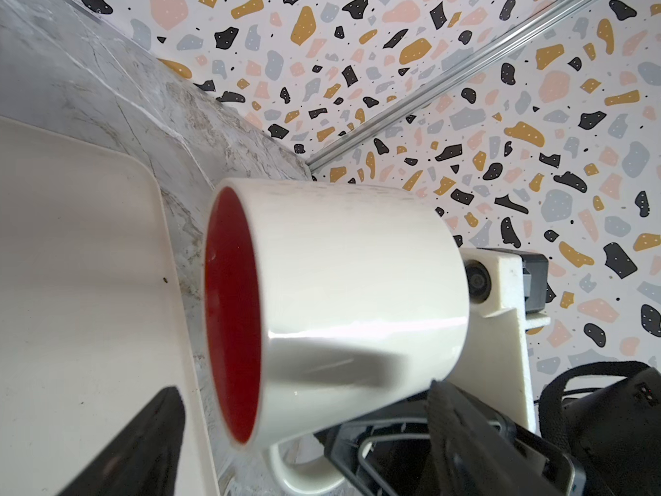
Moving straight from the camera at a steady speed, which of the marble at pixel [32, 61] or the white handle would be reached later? the marble
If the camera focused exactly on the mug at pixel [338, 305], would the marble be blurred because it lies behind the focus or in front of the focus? behind the focus
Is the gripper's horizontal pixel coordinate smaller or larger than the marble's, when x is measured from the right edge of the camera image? smaller
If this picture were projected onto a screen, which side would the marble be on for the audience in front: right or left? left
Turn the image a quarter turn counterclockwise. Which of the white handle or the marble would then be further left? the marble
